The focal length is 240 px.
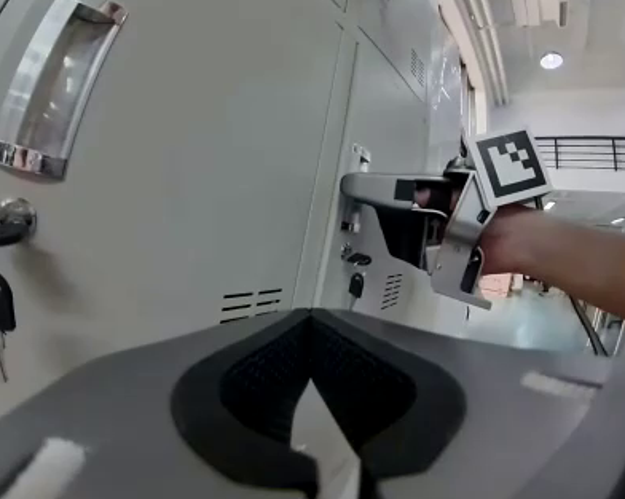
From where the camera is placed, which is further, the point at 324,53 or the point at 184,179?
the point at 324,53

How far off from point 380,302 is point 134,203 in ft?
1.215

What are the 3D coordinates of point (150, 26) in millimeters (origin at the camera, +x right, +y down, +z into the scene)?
(-114, -146, 101)

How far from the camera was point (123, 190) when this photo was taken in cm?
12.9

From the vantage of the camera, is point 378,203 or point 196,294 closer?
point 196,294

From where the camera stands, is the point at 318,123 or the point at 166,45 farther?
the point at 318,123

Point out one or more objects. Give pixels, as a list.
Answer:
- chrome handle [56,88]

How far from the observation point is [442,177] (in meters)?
0.192

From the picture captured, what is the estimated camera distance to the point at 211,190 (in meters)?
0.172

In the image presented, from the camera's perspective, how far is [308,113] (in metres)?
0.217

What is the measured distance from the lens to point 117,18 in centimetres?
8.4

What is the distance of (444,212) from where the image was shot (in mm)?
202

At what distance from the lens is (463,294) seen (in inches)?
7.80

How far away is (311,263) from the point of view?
0.270 metres

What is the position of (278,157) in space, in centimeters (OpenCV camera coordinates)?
(-3.2, -8.3, 20.6)

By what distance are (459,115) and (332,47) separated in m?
0.686

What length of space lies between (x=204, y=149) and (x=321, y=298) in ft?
0.689

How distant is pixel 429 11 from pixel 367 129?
520mm
